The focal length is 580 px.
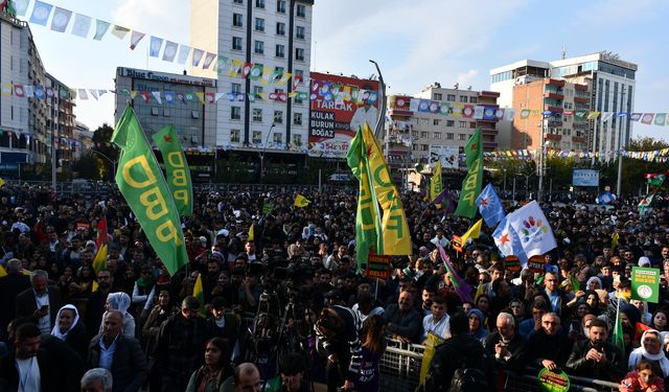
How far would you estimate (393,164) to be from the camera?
238 ft

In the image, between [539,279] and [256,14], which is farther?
[256,14]

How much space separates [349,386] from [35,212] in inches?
618

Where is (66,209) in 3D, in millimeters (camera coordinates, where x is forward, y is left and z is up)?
(15445, 7164, -363)

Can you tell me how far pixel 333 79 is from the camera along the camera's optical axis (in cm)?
6550

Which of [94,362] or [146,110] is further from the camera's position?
[146,110]

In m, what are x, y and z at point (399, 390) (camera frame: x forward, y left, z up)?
(5.95, -0.67, -2.00)

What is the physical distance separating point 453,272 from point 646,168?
52853 millimetres

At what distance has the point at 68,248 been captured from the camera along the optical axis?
1067 centimetres

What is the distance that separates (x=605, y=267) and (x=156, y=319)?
704 cm

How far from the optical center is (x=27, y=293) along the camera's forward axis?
5.89 meters

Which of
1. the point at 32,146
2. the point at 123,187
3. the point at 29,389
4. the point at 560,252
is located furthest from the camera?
the point at 32,146

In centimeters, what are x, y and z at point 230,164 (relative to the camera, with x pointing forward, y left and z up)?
(5134, 924, 279)

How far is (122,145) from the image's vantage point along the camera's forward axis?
7.05 metres

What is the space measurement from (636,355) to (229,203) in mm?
20109

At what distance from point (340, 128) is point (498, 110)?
3956 cm

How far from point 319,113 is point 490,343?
55077 mm

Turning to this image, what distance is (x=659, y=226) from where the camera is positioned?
1955 centimetres

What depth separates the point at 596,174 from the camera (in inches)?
1427

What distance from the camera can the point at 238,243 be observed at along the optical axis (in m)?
12.3

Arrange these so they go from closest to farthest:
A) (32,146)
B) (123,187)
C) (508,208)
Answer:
(123,187)
(508,208)
(32,146)

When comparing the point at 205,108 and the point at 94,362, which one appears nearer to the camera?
the point at 94,362

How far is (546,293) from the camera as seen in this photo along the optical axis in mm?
7391
